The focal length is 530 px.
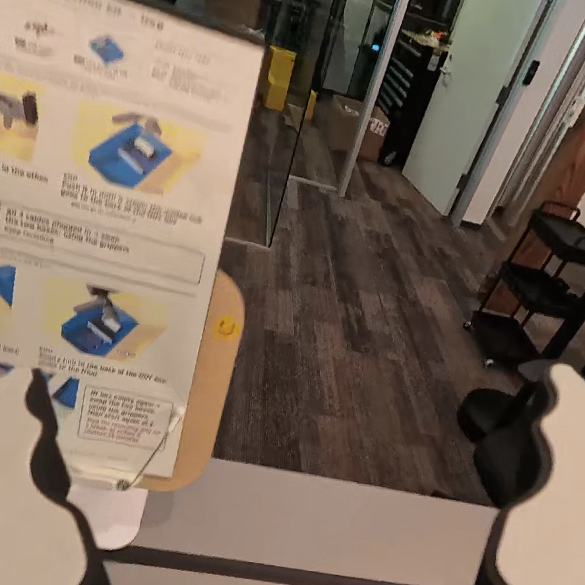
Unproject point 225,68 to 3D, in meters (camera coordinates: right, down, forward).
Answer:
(-0.060, -0.195, 0.523)

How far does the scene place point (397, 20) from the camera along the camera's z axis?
3686mm

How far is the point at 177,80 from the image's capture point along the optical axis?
1.663ft

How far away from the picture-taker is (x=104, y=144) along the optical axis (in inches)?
18.79

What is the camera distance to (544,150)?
179.77 inches

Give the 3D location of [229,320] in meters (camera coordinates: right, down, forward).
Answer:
(-0.058, 0.030, 0.500)

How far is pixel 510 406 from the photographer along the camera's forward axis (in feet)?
6.805

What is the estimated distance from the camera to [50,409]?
0.112 meters

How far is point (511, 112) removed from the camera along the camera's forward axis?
393.3cm

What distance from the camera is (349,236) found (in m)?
3.531

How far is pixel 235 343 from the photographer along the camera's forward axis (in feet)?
1.658
